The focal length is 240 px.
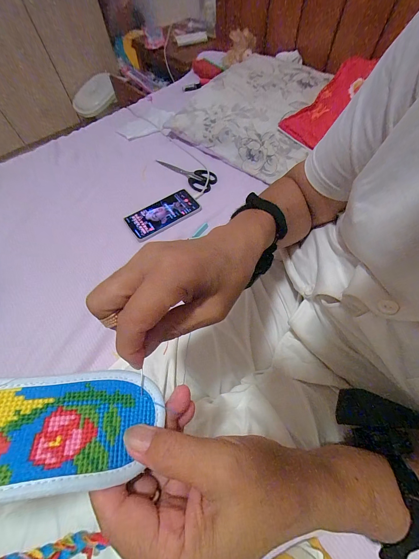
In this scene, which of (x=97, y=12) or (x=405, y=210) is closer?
(x=405, y=210)

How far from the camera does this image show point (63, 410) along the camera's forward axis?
13.8 centimetres

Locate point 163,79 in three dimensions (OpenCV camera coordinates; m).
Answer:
(-0.249, -1.078, 1.295)

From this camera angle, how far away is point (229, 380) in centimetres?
33.6

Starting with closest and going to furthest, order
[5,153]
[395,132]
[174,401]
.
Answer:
[174,401] < [395,132] < [5,153]

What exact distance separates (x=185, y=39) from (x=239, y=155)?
1211 millimetres

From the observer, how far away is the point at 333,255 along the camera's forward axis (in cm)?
29.8

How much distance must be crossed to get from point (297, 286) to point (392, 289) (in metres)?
0.11

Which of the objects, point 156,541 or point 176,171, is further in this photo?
point 176,171

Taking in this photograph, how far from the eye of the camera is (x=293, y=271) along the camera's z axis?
33.0 cm

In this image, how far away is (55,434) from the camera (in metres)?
0.13

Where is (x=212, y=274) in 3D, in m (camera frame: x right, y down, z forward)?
(0.002, -0.003, 0.153)

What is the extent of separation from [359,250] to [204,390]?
10.07 inches

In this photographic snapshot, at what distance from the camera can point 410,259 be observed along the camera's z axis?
0.650ft

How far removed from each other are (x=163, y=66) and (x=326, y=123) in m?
1.09

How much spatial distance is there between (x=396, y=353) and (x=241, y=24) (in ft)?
4.70

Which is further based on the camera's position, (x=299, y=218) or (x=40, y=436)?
(x=299, y=218)

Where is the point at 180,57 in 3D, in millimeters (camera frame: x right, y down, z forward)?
(-155, -1187, 1288)

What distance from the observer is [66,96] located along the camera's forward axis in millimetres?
1311

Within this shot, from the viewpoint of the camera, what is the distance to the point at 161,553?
11.0cm

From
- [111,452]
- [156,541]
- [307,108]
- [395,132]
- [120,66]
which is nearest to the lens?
[156,541]

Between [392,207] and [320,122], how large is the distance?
1.745 ft

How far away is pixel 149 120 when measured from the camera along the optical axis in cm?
73.6
